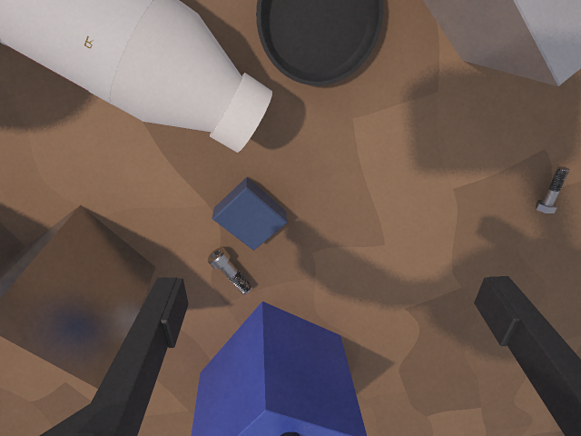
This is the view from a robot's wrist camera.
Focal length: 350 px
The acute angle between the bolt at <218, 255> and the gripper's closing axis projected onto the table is 60°.
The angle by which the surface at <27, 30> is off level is 21°.
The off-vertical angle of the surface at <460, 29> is 0°.
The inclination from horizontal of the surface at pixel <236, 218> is 0°.
